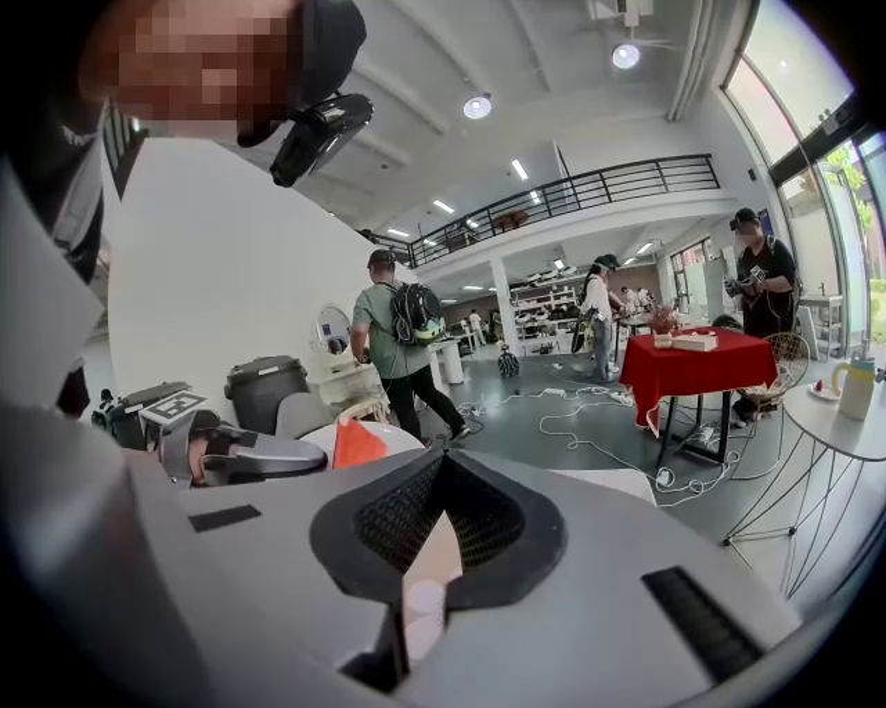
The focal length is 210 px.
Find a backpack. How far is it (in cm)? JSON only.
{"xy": [417, 310], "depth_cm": 135.6}
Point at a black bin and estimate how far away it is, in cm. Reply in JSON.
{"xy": [256, 387], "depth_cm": 103.4}
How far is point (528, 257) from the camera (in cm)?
461.6
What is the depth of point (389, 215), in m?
6.11
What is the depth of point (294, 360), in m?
1.29
